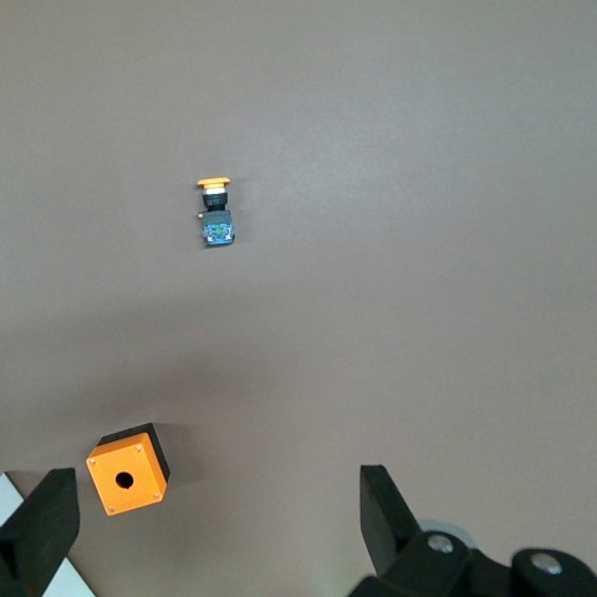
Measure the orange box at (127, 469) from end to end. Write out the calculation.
Real size ≈ 8.5 cm
Opposite edges: (117, 439), (140, 506)
Apparent size = √((140 - 117)² + (506 - 439)²) = 71 px
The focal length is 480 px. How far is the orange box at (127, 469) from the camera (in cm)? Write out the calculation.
Distance = focal length · real size / apparent size = 480 · 8.5 / 71 = 57.5 cm
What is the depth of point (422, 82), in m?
0.560
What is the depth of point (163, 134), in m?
0.570
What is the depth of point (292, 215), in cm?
58.5
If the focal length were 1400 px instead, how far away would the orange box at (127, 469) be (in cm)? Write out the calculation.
Distance = focal length · real size / apparent size = 1400 · 8.5 / 71 = 167.6 cm
